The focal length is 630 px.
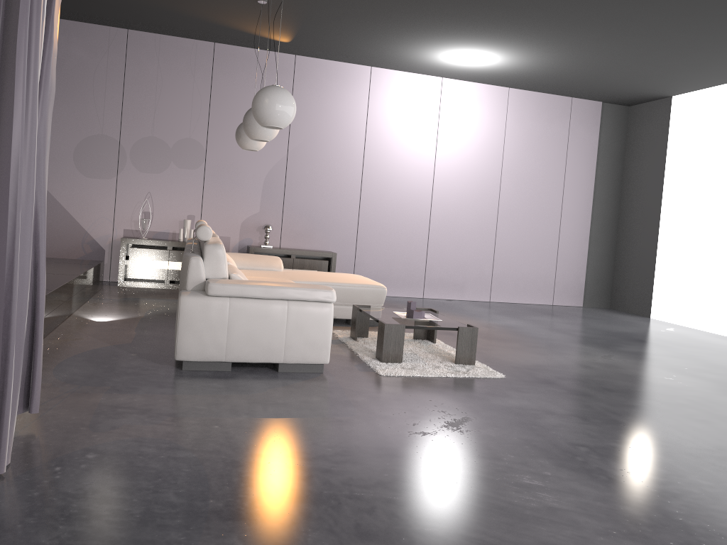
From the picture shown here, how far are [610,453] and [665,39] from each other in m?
4.77

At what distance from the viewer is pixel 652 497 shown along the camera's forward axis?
241cm

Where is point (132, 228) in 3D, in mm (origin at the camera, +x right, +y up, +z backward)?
(-2775, 151, -7552)

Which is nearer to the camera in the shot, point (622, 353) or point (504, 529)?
point (504, 529)

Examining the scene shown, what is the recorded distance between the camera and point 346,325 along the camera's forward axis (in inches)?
229

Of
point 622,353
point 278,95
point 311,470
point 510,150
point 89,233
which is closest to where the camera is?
point 311,470

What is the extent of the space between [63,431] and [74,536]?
0.89 metres

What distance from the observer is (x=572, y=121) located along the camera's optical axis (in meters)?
9.02

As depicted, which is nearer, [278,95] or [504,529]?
[504,529]

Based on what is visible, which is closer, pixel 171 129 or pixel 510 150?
pixel 171 129

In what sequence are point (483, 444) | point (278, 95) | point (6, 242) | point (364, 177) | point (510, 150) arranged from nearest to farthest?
1. point (6, 242)
2. point (483, 444)
3. point (278, 95)
4. point (364, 177)
5. point (510, 150)

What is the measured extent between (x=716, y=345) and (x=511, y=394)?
390cm

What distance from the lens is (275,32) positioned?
7.04 metres

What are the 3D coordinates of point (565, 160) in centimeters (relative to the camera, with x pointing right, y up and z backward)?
(290, 116, -902)

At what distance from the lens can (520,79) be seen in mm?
8244

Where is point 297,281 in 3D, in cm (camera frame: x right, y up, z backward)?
(-60, -36, -566)

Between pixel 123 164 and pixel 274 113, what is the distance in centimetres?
398

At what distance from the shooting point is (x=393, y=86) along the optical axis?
8.30 m

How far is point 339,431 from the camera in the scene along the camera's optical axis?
287 centimetres

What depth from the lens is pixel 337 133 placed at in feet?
26.7

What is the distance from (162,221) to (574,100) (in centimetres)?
590

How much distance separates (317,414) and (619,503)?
1.40 meters

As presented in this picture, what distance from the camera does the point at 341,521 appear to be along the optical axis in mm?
2007
